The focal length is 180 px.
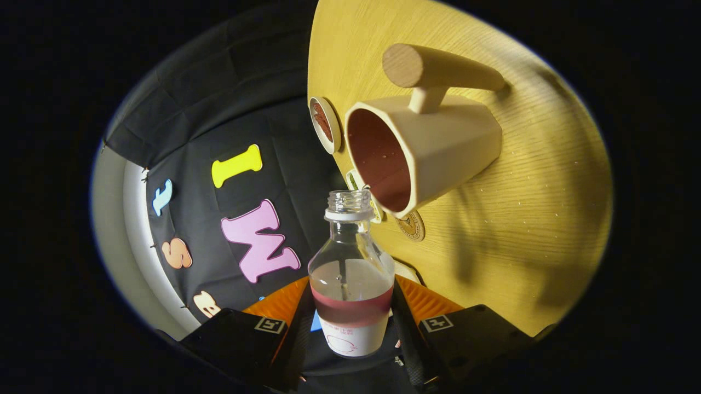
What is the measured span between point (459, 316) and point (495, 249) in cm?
16.2

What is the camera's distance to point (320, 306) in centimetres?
10.7

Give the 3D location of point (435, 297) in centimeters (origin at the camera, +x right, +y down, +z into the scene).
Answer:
(5.4, 7.3, 9.8)

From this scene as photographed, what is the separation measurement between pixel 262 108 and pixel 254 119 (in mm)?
98

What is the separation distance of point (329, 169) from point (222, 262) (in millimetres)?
707

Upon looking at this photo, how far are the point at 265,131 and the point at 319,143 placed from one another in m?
0.301

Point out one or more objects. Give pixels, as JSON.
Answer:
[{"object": "wooden table", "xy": [536, 208]}, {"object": "cream cup", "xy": [438, 148]}, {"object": "clear bottle", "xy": [351, 273]}, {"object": "round coaster", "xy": [325, 125]}, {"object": "thick wooden handle", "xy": [432, 68]}]

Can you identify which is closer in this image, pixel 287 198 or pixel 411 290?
pixel 411 290

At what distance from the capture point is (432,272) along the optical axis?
0.339 m

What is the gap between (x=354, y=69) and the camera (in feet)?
0.910

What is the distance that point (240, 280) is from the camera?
615mm

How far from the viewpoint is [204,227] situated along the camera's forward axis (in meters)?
0.626

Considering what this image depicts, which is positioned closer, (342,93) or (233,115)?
(342,93)

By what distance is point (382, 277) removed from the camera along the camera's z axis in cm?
10.6

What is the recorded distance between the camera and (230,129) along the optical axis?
721 millimetres

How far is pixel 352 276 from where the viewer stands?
0.335ft

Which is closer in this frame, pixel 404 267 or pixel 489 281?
pixel 489 281

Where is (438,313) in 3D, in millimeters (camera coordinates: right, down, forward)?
(48, 74, 78)
